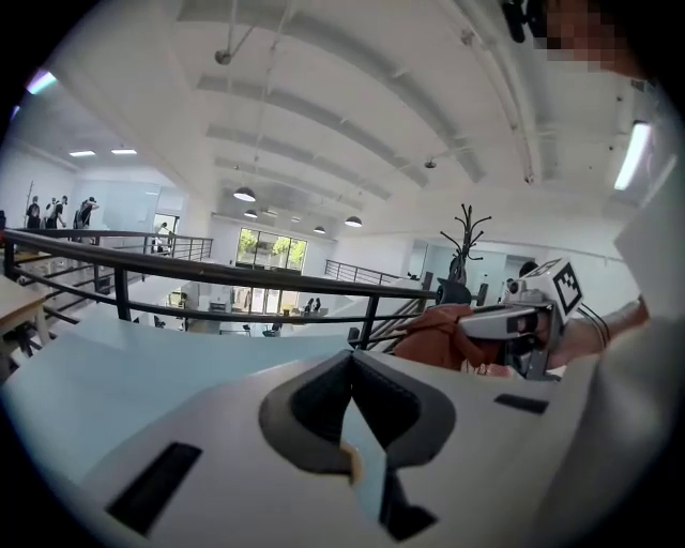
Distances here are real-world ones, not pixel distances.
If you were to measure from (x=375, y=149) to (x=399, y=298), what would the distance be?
355.0cm

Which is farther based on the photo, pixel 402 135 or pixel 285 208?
pixel 285 208

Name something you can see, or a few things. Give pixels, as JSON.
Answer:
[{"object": "bowl", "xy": [348, 459]}]

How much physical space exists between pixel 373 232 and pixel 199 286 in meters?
7.47

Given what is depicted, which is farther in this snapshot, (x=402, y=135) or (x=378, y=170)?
(x=378, y=170)

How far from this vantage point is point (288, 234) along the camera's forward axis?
740.1 centimetres

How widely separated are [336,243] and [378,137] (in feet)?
18.07

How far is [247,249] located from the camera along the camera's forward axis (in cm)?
672.0

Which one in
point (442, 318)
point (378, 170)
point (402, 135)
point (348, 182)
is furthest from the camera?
point (348, 182)

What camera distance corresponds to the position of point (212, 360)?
0.41 metres

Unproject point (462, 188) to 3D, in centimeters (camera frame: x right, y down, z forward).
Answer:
(295.9, -212.5, 330.3)

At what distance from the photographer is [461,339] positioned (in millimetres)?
156

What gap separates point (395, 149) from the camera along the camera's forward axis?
3.05 metres

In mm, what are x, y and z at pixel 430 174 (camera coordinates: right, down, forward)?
(2176, -2510, 3504)

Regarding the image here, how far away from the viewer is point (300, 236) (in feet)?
24.97

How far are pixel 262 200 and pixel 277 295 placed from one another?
14.761ft

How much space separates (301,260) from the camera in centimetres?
773.8

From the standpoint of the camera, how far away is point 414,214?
14.782 ft
